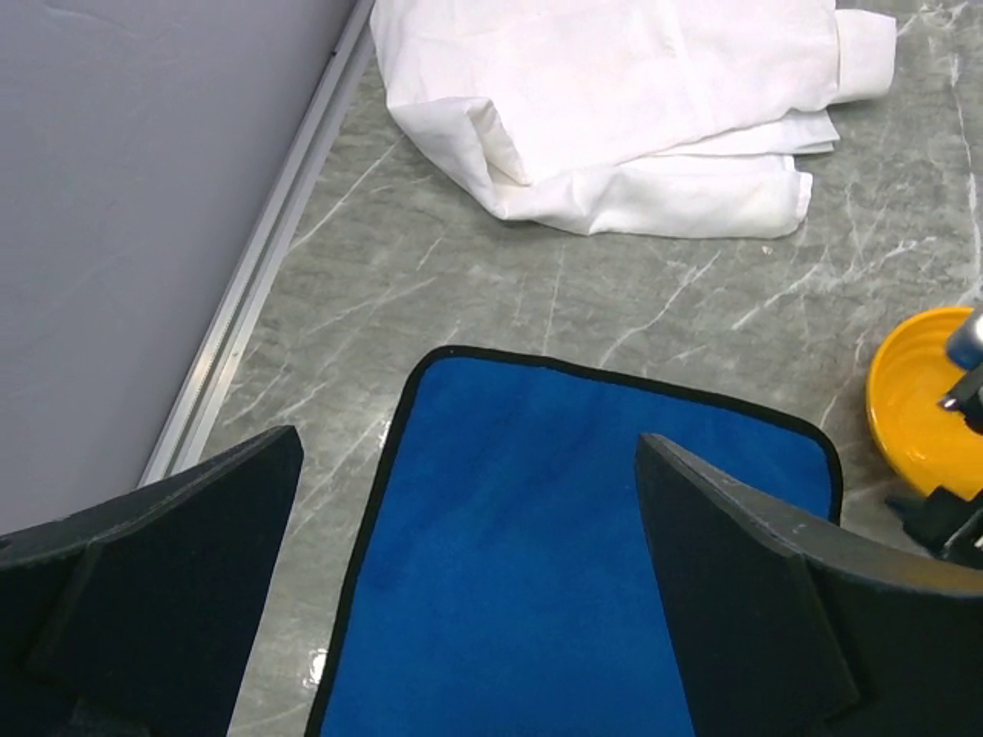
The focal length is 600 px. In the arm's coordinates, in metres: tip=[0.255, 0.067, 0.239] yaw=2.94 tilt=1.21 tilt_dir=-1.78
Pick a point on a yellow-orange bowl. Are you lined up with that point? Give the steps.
Yellow-orange bowl: pixel (926, 441)
Where the gripper would land if it went straight down: (474, 521)
Gap right in the picture ≈ 0.278 m
Gap up in the picture ≈ 0.050 m
Picture right, in the arm's axes = (cos(yaw), sin(yaw)) = (cos(2.94), sin(2.94)) = (-0.980, 0.200)
Picture up, in the arm's axes = (-sin(yaw), cos(yaw)) = (-0.200, -0.980)
Move = gap right * picture right + gap up * picture up = 0.278 * (-0.980, 0.200) + 0.050 * (-0.200, -0.980) = (-0.282, 0.007) m
Goal = tip + move = (0.255, 0.067) + (-0.282, 0.007) = (-0.027, 0.074) m
Length of the move = sqrt((-0.282)^2 + 0.007^2) = 0.282 m
Lined up (within 0.02 m)? 0.282 >= 0.02, so no
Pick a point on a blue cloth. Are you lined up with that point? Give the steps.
Blue cloth: pixel (503, 614)
Where the gripper would land if it went straight down: (474, 521)
Gap right in the picture ≈ 0.018 m
Gap up in the picture ≈ -0.052 m
Picture right, in the arm's axes = (cos(yaw), sin(yaw)) = (cos(2.94), sin(2.94)) = (-0.980, 0.200)
Picture up, in the arm's axes = (-sin(yaw), cos(yaw)) = (-0.200, -0.980)
Move = gap right * picture right + gap up * picture up = 0.018 * (-0.980, 0.200) + (-0.052) * (-0.200, -0.980) = (-0.007, 0.055) m
Goal = tip + move = (0.255, 0.067) + (-0.007, 0.055) = (0.248, 0.122) m
Length of the move = sqrt((-0.007)^2 + 0.055^2) = 0.055 m
Lined up (within 0.02 m)? 0.055 >= 0.02, so no
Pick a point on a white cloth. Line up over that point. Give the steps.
White cloth: pixel (585, 115)
Where the gripper would land if it went straight down: (474, 521)
Gap right in the picture ≈ 0.075 m
Gap up in the picture ≈ 0.284 m
Picture right, in the arm's axes = (cos(yaw), sin(yaw)) = (cos(2.94), sin(2.94)) = (-0.980, 0.200)
Picture up, in the arm's axes = (-sin(yaw), cos(yaw)) = (-0.200, -0.980)
Move = gap right * picture right + gap up * picture up = 0.075 * (-0.980, 0.200) + 0.284 * (-0.200, -0.980) = (-0.130, -0.263) m
Goal = tip + move = (0.255, 0.067) + (-0.130, -0.263) = (0.125, -0.196) m
Length of the move = sqrt((-0.130)^2 + (-0.263)^2) = 0.293 m
Lined up before the move (within 0.02 m)? 0.293 >= 0.02, so no
